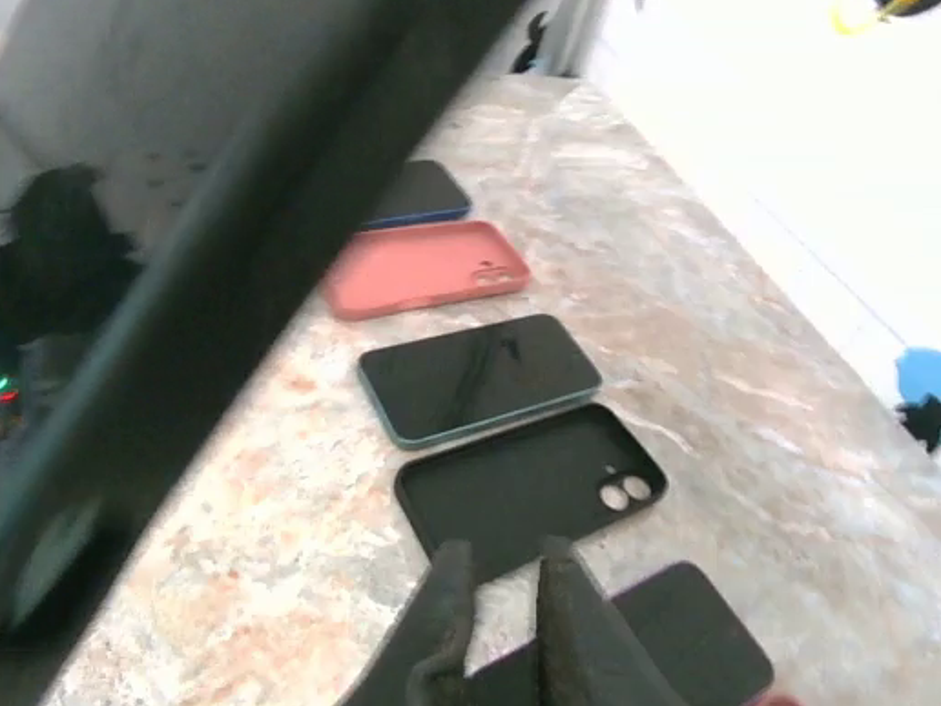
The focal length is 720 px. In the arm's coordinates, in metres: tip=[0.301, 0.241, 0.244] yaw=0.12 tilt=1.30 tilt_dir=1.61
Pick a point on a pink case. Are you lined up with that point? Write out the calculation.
Pink case: pixel (427, 269)
Going straight down, the gripper lands: below the picture
Error right in the picture ~ 0.012 m
Error up in the picture ~ 0.345 m
Picture right, in the arm's axes = (cos(yaw), sin(yaw)) = (cos(0.12), sin(0.12)) = (0.993, 0.120)
Picture up, in the arm's axes = (-sin(yaw), cos(yaw)) = (-0.120, 0.993)
Move = error right * picture right + error up * picture up = 0.012 * (0.993, 0.120) + 0.345 * (-0.120, 0.993) = (-0.029, 0.344) m
Goal = tip + move = (0.301, 0.241) + (-0.029, 0.344) = (0.272, 0.585) m
Distance to move = sqrt((-0.029)**2 + 0.344**2) = 0.345 m
Lined up (within 0.02 m)? 0.345 >= 0.02, so no
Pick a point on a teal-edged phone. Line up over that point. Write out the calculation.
Teal-edged phone: pixel (476, 376)
Going straight down, the gripper lands: below the picture
Error right in the picture ~ 0.051 m
Error up in the picture ~ 0.252 m
Picture right, in the arm's axes = (cos(yaw), sin(yaw)) = (cos(0.12), sin(0.12)) = (0.993, 0.120)
Picture up, in the arm's axes = (-sin(yaw), cos(yaw)) = (-0.120, 0.993)
Move = error right * picture right + error up * picture up = 0.051 * (0.993, 0.120) + 0.252 * (-0.120, 0.993) = (0.020, 0.256) m
Goal = tip + move = (0.301, 0.241) + (0.020, 0.256) = (0.321, 0.497) m
Distance to move = sqrt(0.020**2 + 0.256**2) = 0.257 m
Already lined up (within 0.02 m)? 0.257 >= 0.02, so no
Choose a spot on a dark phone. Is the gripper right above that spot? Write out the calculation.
Dark phone: pixel (679, 644)
Going straight down, the gripper lands: below the picture
Error right in the picture ~ 0.155 m
Error up in the picture ~ 0.103 m
Picture right, in the arm's axes = (cos(yaw), sin(yaw)) = (cos(0.12), sin(0.12)) = (0.993, 0.120)
Picture up, in the arm's axes = (-sin(yaw), cos(yaw)) = (-0.120, 0.993)
Move = error right * picture right + error up * picture up = 0.155 * (0.993, 0.120) + 0.103 * (-0.120, 0.993) = (0.142, 0.121) m
Goal = tip + move = (0.301, 0.241) + (0.142, 0.121) = (0.443, 0.362) m
Distance to move = sqrt(0.142**2 + 0.121**2) = 0.187 m
Lined up (within 0.02 m)? 0.187 >= 0.02, so no
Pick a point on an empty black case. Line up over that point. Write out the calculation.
Empty black case: pixel (531, 480)
Going straight down, the gripper lands: below the picture
Error right in the picture ~ 0.085 m
Error up in the picture ~ 0.187 m
Picture right, in the arm's axes = (cos(yaw), sin(yaw)) = (cos(0.12), sin(0.12)) = (0.993, 0.120)
Picture up, in the arm's axes = (-sin(yaw), cos(yaw)) = (-0.120, 0.993)
Move = error right * picture right + error up * picture up = 0.085 * (0.993, 0.120) + 0.187 * (-0.120, 0.993) = (0.062, 0.196) m
Goal = tip + move = (0.301, 0.241) + (0.062, 0.196) = (0.363, 0.437) m
Distance to move = sqrt(0.062**2 + 0.196**2) = 0.206 m
Already lined up (within 0.02 m)? 0.206 >= 0.02, so no
